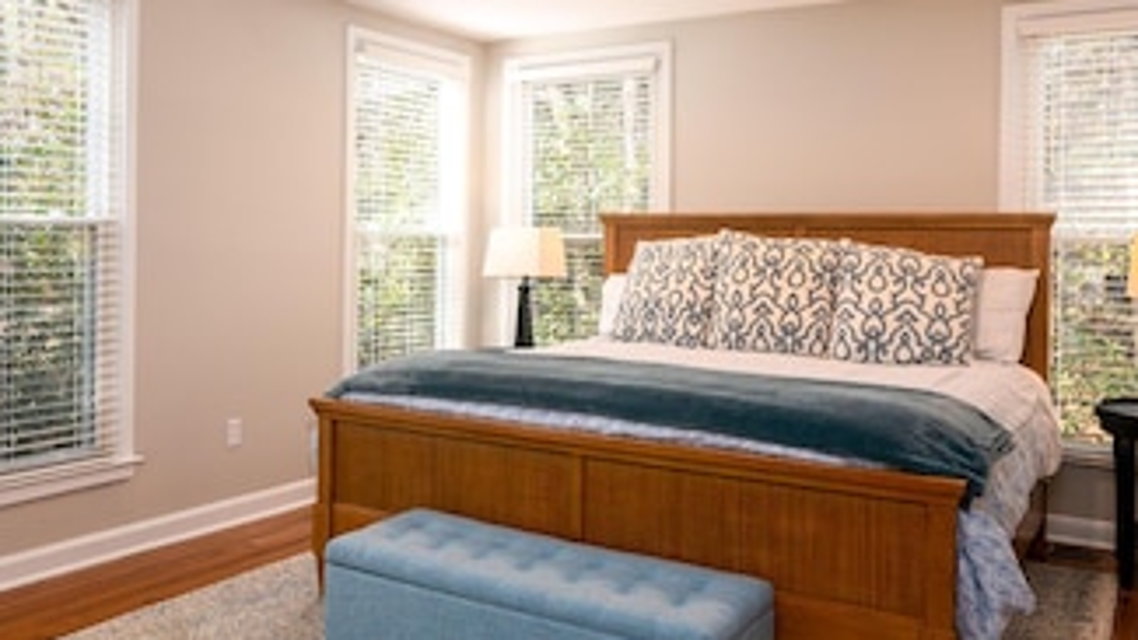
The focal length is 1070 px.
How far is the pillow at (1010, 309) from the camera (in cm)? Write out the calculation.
Edges: (1011, 267), (994, 362)
Physical size ≈ 36.1 cm
Size in pixels = √((1011 − 994)² + (362 − 267)²) = 97 px
Distance from the camera = focal length × physical size ÷ size in pixels = 1070 × 36.1 ÷ 97 = 398.2 cm
